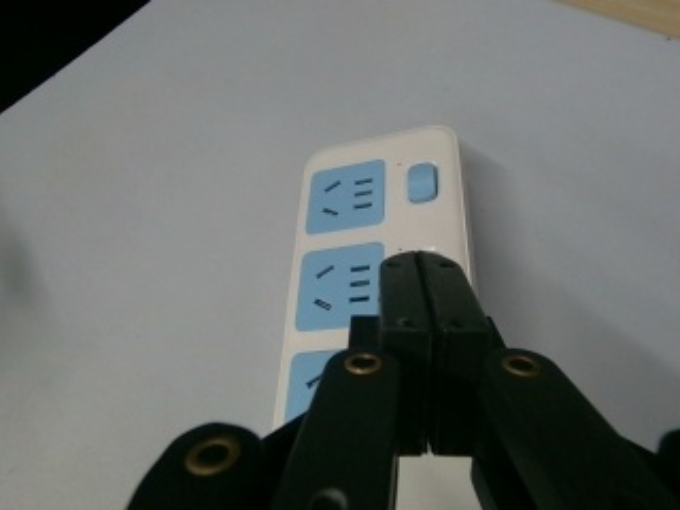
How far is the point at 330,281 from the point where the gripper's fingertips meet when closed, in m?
0.07

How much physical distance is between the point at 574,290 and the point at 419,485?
0.10 m

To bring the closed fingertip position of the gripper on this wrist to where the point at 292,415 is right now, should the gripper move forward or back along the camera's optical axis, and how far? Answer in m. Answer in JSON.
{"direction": "forward", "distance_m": 0.043}

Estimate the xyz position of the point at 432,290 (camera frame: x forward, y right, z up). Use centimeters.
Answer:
(8.5, 1.7, -0.7)

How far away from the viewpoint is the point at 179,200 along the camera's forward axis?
0.28 m

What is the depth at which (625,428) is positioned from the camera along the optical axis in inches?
5.68

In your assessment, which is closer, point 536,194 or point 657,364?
point 657,364

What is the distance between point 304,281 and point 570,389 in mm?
129

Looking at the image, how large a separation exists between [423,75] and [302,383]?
18.5 cm

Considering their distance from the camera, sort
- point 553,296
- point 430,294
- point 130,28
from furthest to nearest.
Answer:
point 130,28 > point 553,296 > point 430,294

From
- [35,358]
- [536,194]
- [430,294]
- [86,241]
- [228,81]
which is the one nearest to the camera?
[430,294]

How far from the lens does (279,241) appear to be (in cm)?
23.7

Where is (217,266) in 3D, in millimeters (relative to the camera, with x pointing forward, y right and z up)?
(243, -63, -6)

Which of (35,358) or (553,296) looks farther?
(35,358)

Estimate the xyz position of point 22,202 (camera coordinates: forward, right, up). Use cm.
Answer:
(34.2, -22.6, 3.7)

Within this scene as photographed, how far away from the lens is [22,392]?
25.1 centimetres

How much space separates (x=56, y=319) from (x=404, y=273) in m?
0.25

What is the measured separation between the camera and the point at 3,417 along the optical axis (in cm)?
24.7

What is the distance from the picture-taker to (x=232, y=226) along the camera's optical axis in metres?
0.25

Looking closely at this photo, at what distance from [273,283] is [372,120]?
4.18 inches

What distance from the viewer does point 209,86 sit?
331mm

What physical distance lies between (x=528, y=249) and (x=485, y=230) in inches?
0.79

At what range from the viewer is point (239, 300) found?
22.7cm

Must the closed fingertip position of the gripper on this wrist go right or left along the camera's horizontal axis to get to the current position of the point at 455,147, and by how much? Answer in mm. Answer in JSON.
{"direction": "right", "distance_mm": 32}

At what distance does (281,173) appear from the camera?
260mm

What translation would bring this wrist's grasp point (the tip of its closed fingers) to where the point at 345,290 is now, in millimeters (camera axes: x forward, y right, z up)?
(62, -14, -7)

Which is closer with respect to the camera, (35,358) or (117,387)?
(117,387)
